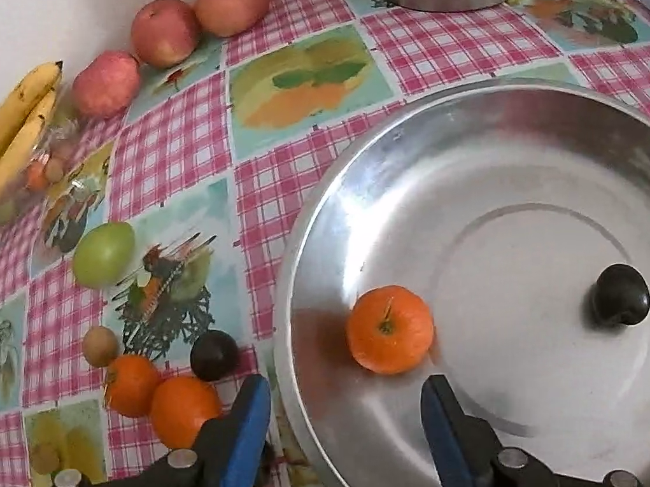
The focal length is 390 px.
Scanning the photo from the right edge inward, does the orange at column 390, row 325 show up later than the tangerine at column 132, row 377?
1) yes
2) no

2

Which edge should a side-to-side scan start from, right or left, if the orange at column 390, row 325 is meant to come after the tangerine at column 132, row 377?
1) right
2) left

2

